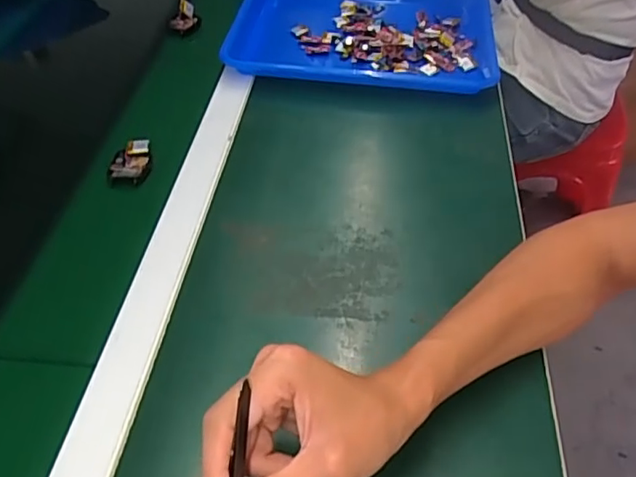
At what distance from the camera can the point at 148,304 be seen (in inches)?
18.62

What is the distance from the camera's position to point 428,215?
532 mm

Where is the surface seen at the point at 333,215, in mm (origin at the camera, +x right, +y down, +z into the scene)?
(15, -22, 534)

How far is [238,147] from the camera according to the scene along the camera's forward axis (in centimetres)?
60.0

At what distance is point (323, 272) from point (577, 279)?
0.203 meters

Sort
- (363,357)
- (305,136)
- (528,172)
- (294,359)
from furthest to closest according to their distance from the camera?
(528,172) → (305,136) → (363,357) → (294,359)

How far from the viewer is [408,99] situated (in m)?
0.661

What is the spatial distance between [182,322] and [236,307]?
0.142ft

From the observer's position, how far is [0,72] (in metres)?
0.934

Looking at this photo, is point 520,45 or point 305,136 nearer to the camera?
point 305,136

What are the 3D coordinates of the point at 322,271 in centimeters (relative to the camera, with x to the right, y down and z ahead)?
(0.4, 2.8, 49.1)

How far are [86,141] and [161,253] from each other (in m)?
0.591

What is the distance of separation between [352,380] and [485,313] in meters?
0.119

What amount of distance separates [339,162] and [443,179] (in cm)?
10.8

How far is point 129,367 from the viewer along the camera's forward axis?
1.419 feet

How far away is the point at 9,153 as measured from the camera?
94.8cm

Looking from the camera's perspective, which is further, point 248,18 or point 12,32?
point 12,32

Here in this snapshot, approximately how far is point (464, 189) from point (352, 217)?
121 millimetres

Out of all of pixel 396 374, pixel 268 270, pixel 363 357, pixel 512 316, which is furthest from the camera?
pixel 268 270

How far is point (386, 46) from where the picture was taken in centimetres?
69.8

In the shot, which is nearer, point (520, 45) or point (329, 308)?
point (329, 308)

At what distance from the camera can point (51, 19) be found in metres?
0.989

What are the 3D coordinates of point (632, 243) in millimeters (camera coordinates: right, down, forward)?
(235, 4, 412)
